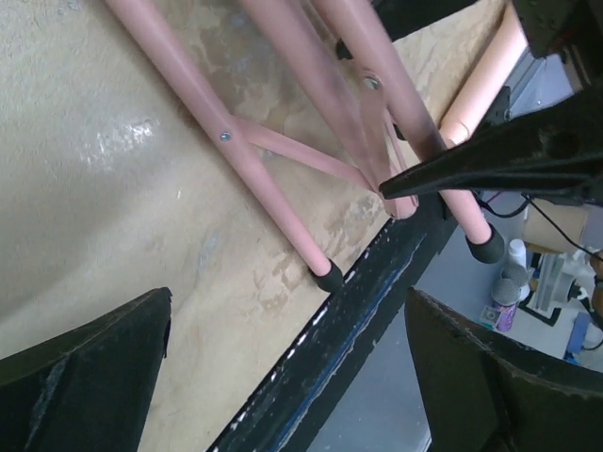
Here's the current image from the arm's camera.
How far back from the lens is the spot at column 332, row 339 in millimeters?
about 335 millimetres
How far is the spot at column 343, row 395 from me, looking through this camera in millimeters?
about 378 millimetres
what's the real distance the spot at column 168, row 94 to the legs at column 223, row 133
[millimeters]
about 28 millimetres
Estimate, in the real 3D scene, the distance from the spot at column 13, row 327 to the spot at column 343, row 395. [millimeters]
about 299 millimetres
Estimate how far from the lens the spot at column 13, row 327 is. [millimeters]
about 148 millimetres
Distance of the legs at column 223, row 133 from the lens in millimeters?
about 181 millimetres
